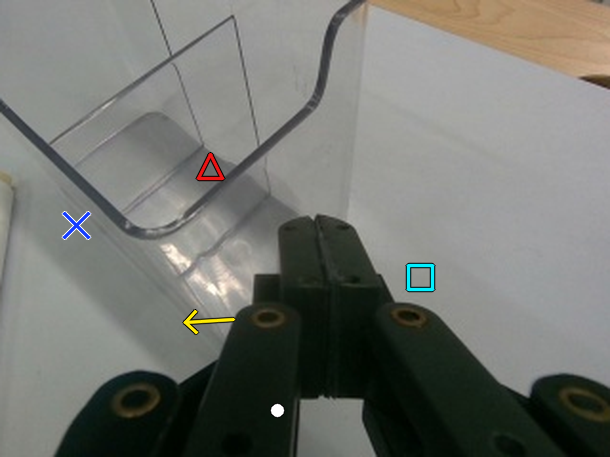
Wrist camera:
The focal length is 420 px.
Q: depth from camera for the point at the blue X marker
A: About 17.0 cm.
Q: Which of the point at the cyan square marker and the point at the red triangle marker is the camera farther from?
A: The point at the red triangle marker.
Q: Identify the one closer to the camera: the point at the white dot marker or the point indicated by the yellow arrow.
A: The point at the white dot marker.
